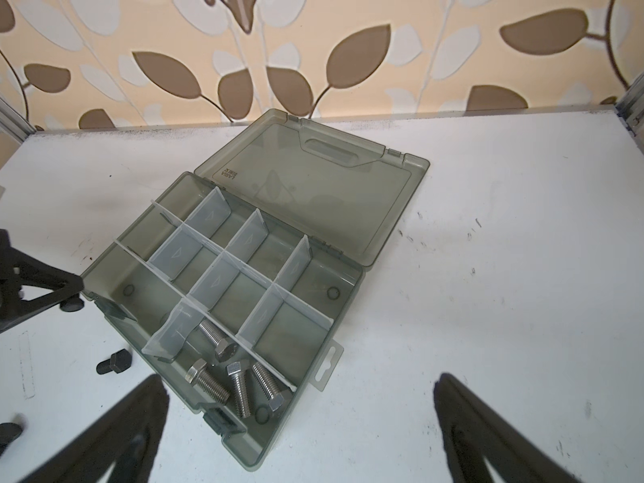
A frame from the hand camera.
Explaining to a person looking back at the camera: is the box lid on their left or right relative to the black bolt located at (118,363)?
left
A horizontal line sweeps up the photo from the bottom edge. Which of the black bolt located at (118,363) or the box lid does it touch first?
the black bolt
If the arm adds an item to the right end of the row formed by the black bolt located at (118,363) and the box lid, which one does it go next to, the black bolt located at (118,363) or the box lid?
the box lid
If the robot collected items in top-down order as shown in the photo, which of the box lid or the silver bolt located at (236,369) would be collected later?
the silver bolt
